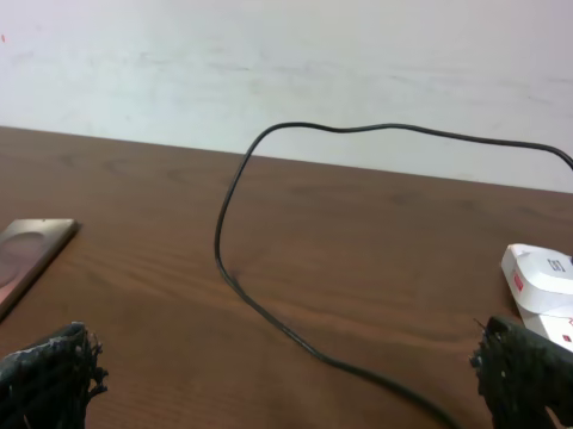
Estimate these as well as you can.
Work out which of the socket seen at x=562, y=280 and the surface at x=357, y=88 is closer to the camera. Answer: The socket seen at x=562, y=280, by the look of it.
